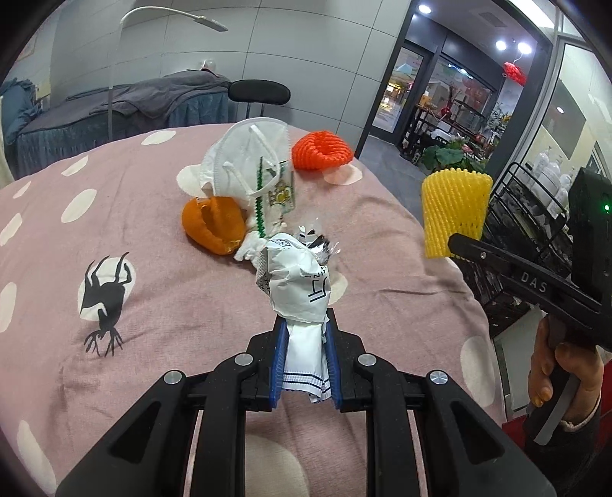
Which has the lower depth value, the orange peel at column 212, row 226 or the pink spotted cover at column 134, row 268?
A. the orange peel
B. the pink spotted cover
B.
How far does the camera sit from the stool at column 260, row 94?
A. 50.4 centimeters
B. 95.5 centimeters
B.
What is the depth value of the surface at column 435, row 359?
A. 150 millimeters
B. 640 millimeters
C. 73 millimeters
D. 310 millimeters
A.
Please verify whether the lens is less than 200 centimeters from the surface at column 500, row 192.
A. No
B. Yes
B.
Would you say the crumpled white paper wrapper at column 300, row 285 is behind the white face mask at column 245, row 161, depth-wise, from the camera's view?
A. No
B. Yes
A.
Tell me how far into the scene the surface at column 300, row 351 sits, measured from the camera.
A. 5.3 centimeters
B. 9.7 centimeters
B.
